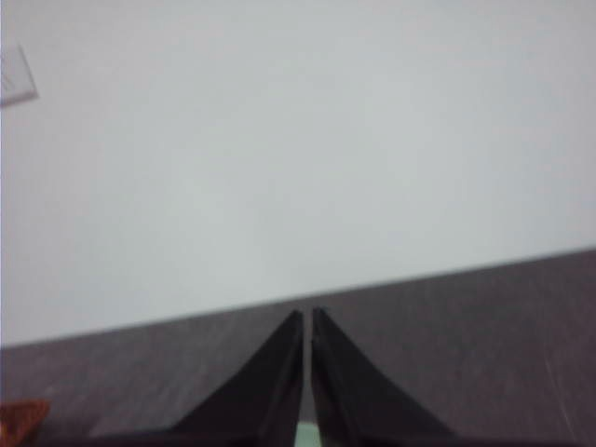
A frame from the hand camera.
Input: dist the spot at pixel (x=340, y=275) to the spot at pixel (x=458, y=203)? [inches] Round it.
Output: Looks like 9in.
Input: What's the distance from my viewpoint to the spot at pixel (x=444, y=223)? [inches] Round it.
Output: Maybe 28in.
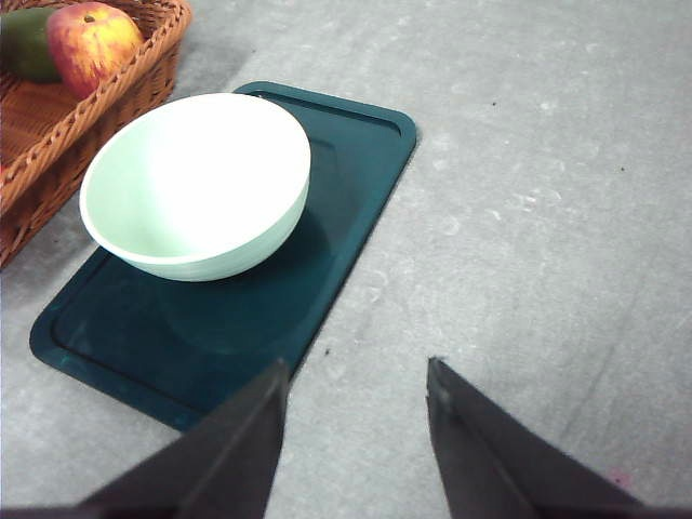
Input: dist the spot at pixel (x=193, y=92) to the spot at pixel (x=226, y=474)? [inches] Round it.
Output: Looks like 16in.
Input: What's the distance from my viewpoint to the spot at pixel (x=226, y=474)? [inches] Round it.
Output: Maybe 3in.
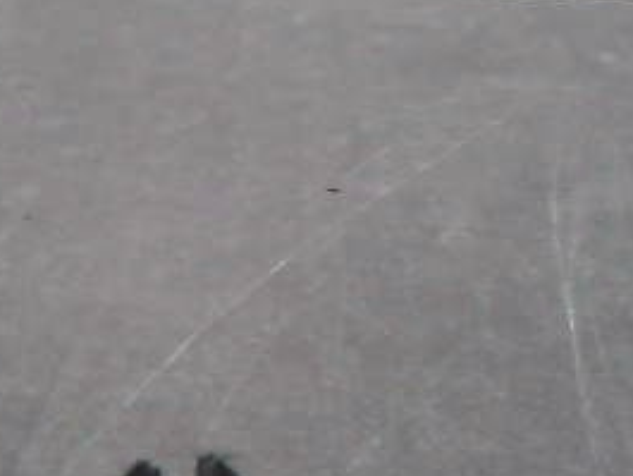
Input: dist the spot at pixel (x=194, y=206) to the spot at pixel (x=216, y=125)? [inches] Round it.
Output: Looks like 3in.
Input: What's the distance from my viewpoint to the spot at pixel (x=216, y=125)? [inches] Round it.
Output: Maybe 20in.
